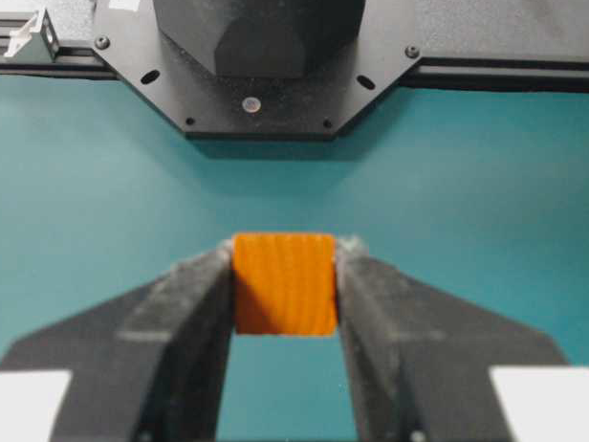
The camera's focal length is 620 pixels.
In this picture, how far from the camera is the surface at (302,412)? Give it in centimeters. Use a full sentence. The scene depth at the surface at (302,412) is 27.5 cm.
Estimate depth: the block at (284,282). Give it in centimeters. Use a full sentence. The block at (284,282) is at a depth of 14.1 cm.
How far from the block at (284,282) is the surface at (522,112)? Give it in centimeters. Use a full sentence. Measured in 3D, the distance from the surface at (522,112) to the block at (284,282) is 28.1 cm.
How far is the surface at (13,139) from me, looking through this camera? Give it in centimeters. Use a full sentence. The surface at (13,139) is at a depth of 33.2 cm.
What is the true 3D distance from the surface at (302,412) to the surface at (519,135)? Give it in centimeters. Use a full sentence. The surface at (519,135) lies at a distance from the surface at (302,412) of about 20.6 cm.
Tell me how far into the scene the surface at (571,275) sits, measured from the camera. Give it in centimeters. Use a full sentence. From where the picture was taken, the surface at (571,275) is about 32.3 cm away.
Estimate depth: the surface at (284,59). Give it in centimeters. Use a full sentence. The depth of the surface at (284,59) is 31.9 cm.
